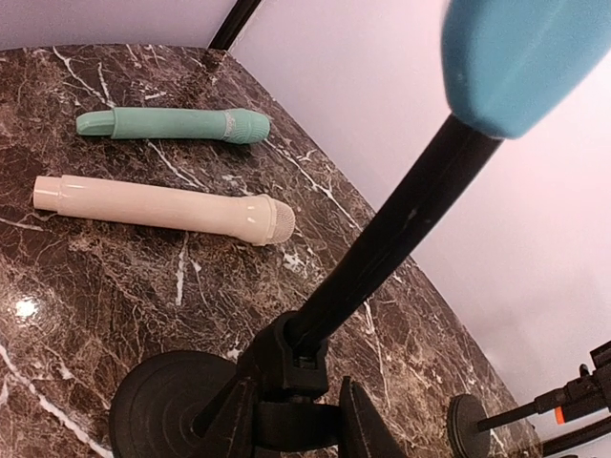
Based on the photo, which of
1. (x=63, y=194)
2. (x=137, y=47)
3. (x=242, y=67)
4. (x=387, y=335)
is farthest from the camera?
(x=242, y=67)

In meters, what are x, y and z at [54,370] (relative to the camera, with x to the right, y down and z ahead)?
(-0.150, 0.087, 0.151)

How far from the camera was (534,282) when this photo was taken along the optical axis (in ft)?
1.505

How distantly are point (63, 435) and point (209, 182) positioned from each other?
269 millimetres

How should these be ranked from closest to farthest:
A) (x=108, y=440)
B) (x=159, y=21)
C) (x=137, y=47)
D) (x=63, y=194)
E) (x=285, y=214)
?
(x=108, y=440)
(x=63, y=194)
(x=285, y=214)
(x=137, y=47)
(x=159, y=21)

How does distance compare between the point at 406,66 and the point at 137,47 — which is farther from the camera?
the point at 406,66

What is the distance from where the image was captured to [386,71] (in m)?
0.477

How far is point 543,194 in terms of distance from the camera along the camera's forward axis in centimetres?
41.2

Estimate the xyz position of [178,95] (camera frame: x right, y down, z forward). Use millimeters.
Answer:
(-156, -177, 388)

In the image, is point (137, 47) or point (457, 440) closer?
point (457, 440)

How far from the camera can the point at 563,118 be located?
0.358 meters

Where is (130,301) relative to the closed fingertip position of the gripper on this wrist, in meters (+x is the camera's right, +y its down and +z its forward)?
(-0.121, 0.000, 0.120)

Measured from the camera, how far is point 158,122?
0.984ft

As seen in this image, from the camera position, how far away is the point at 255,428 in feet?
0.253

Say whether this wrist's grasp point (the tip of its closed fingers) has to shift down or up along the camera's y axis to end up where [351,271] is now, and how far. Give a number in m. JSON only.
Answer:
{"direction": "up", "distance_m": 0.042}

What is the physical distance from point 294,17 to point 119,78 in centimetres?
34.5

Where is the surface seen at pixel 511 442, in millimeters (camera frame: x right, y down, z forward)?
(384, 380, 412)

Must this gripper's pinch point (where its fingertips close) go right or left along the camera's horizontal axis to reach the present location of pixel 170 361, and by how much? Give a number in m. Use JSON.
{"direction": "left", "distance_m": 0.083}

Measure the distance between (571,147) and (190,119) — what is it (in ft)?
1.752

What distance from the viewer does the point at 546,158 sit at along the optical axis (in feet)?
1.289

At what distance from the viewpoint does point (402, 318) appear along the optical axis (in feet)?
1.347

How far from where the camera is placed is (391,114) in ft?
1.636

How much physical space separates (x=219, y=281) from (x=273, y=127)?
29.9 cm

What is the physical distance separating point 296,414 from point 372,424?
0.021 metres

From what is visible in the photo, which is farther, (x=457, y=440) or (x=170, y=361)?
(x=457, y=440)

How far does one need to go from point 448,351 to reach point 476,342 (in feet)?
0.551

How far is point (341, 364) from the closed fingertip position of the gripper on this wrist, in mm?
227
